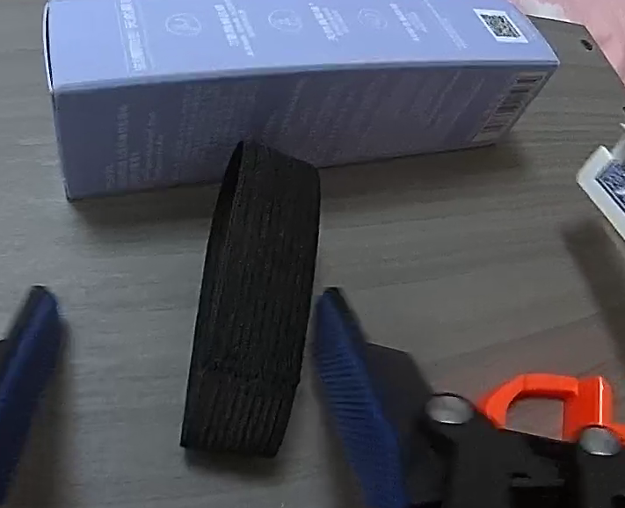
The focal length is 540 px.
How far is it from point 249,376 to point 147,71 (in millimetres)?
66

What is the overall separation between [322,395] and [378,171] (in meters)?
0.07

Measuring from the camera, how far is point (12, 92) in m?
0.14

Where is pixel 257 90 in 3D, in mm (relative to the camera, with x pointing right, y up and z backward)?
(-12, 36, -117)

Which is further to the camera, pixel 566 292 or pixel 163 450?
pixel 566 292

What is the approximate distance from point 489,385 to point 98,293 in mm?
109

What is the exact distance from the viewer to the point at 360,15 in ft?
0.43

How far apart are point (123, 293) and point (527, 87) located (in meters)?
0.14

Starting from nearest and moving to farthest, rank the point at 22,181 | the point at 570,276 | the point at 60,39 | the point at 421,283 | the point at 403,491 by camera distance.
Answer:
the point at 403,491 < the point at 60,39 < the point at 22,181 < the point at 421,283 < the point at 570,276

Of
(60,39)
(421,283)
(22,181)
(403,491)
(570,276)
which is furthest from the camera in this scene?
(570,276)

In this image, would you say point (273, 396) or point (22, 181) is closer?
point (273, 396)

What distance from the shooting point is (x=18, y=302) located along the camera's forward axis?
11.7 cm

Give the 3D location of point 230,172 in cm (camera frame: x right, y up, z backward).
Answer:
(-1.9, 1.9, -12.5)

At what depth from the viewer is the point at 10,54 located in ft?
0.48

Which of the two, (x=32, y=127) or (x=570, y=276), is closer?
(x=32, y=127)

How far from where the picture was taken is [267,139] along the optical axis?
0.13 meters

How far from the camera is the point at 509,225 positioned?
6.88 inches

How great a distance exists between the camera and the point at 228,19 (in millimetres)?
118

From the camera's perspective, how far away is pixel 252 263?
0.356ft

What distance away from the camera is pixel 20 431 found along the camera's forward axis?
82mm

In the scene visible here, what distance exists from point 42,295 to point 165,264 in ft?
0.11

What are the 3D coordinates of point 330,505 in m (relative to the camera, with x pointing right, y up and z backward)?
(0.007, -0.060, -0.120)

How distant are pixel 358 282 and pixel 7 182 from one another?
0.10 meters
